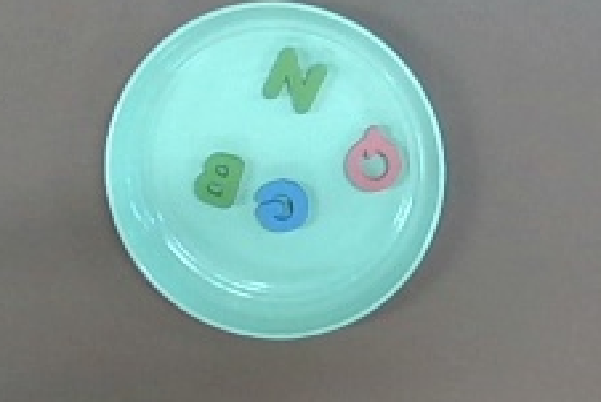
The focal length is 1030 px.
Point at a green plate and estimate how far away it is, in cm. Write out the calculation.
Position in the image: (272, 153)
Edges: (107, 170), (442, 170)
Size in the image = 442 - 107 = 335 px
Physical size ≈ 19.5 cm
Depth = focal length × physical size / size in the image = 1030 × 19.5 / 335 = 60.0 cm
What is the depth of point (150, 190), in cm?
61.8
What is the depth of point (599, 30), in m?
0.60
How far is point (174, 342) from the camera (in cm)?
65.1
